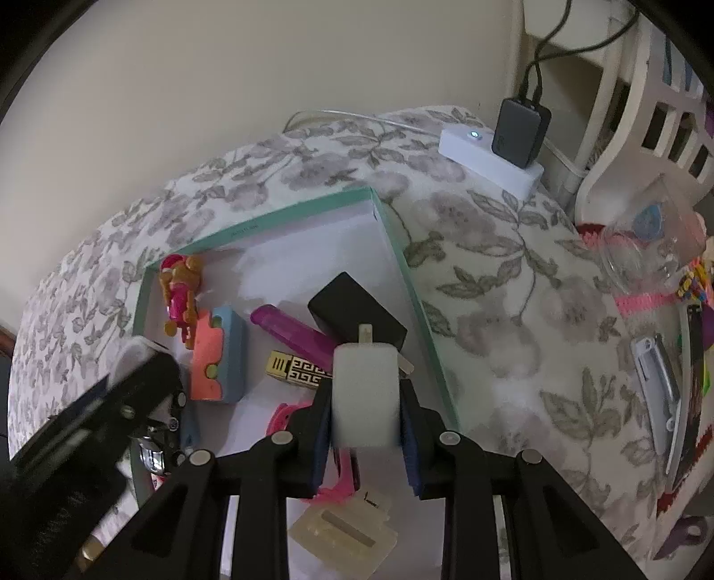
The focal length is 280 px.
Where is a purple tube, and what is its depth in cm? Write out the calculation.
Pixel: (295, 334)
Endpoints: (288, 347), (302, 323)
Size in pixels = √((302 − 288)² + (347 − 323)²) = 28 px
True size ≈ 1.9 cm
Depth = focal length × true size / size in pixels = 280 × 1.9 / 28 = 19.0 cm
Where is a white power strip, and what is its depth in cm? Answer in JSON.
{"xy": [486, 155], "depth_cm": 22.7}
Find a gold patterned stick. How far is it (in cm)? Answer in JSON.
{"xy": [299, 370], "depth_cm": 16.4}
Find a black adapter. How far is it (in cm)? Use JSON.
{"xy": [519, 129], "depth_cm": 17.7}
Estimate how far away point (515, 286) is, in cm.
19.1
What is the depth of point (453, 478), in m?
0.062
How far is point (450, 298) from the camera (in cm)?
19.3
